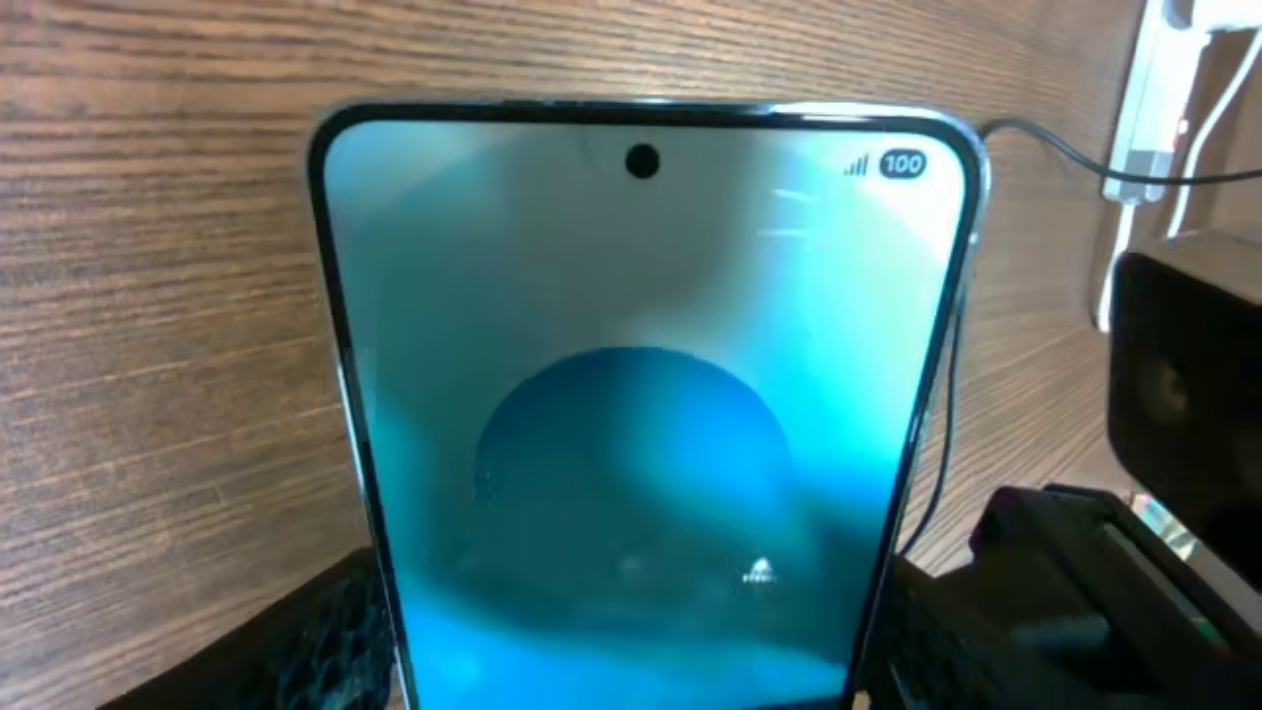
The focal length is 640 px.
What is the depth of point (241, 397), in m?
0.120
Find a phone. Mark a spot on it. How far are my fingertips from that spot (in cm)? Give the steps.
Where the fingertips would meet: at (626, 583), depth ≈ 9.5 cm
Phone: at (641, 283), depth ≈ 7.0 cm
Forward = object depth − fingertip depth = 7.0 − 9.5 = -2.5 cm
Right of the fingertips ≈ 0.2 cm
Down from the fingertips ≈ -4.2 cm
Total distance = √(forward² + right² + down²) = √((-2.5)² + 0.2² + (-4.2)²) = 4.9 cm
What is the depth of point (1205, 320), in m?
0.089
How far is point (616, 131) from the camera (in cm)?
6.5
